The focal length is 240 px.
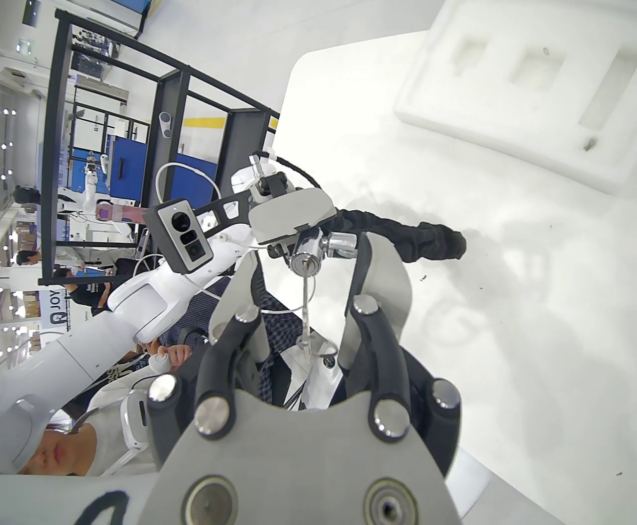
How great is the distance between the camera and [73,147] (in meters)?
3.35

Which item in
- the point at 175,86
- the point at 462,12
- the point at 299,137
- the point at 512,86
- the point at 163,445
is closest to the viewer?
the point at 163,445

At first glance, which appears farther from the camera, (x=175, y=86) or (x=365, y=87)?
(x=175, y=86)

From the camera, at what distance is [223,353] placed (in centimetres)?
7.3

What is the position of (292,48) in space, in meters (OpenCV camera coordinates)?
(-0.098, -1.302, 1.479)

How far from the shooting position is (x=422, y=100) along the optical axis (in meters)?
0.35

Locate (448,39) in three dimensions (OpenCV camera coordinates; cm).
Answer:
(21.1, -31.6, 32.6)

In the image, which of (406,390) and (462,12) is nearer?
(406,390)

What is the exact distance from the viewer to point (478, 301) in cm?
32.9

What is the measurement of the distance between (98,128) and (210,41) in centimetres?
268.1

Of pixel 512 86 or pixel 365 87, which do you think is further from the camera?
pixel 365 87

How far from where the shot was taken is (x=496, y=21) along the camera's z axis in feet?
0.93

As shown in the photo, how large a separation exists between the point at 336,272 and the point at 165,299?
0.32 m

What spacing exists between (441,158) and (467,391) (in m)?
0.36

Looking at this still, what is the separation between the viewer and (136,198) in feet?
5.30

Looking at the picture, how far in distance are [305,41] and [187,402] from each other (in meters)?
1.88

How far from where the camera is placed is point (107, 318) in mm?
385

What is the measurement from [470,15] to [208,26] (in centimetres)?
320.5

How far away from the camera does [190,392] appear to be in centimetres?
6.9

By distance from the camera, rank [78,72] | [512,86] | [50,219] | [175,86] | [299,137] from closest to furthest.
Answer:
[512,86], [299,137], [50,219], [175,86], [78,72]

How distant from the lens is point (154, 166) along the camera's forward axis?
1049 mm

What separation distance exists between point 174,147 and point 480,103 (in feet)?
3.03

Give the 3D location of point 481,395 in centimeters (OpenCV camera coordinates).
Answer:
(25.3, 21.1, 32.2)
